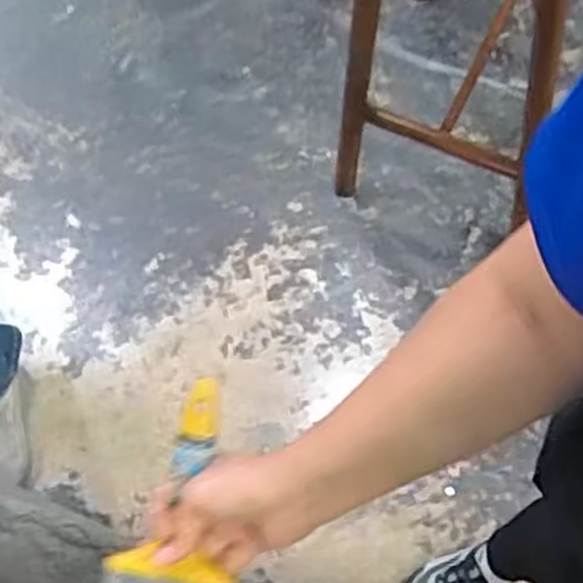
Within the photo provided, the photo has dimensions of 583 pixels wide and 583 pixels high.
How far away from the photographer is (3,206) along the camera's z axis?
1.751 meters

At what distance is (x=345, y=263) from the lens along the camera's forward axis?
1603 millimetres

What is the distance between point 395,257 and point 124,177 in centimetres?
55.4

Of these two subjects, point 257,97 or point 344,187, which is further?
point 257,97

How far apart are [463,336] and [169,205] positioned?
128.1cm

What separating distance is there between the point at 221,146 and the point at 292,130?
0.141 m

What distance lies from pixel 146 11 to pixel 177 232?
1.652 ft

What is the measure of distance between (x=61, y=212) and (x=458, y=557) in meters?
0.984

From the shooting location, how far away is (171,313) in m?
1.605

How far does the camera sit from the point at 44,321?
1.636m

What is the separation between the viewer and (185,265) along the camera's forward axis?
1.646m

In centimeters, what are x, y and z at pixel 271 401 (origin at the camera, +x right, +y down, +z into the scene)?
(-3.4, 19.3, 152.1)

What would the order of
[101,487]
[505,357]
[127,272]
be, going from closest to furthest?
[505,357]
[101,487]
[127,272]

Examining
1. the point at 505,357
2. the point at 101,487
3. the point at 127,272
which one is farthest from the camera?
the point at 127,272

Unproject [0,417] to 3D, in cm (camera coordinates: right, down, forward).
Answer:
(-47.8, 21.1, 147.7)

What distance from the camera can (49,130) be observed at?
181.3 cm

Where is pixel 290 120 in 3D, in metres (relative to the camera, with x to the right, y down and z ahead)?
(0.001, -0.327, 1.733)

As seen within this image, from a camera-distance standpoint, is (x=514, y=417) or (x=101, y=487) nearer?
(x=514, y=417)

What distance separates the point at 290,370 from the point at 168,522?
3.016ft

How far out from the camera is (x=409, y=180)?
1633 millimetres

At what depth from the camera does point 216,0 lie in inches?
73.22

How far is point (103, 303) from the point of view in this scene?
163.4 centimetres

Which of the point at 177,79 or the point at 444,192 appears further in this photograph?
the point at 177,79
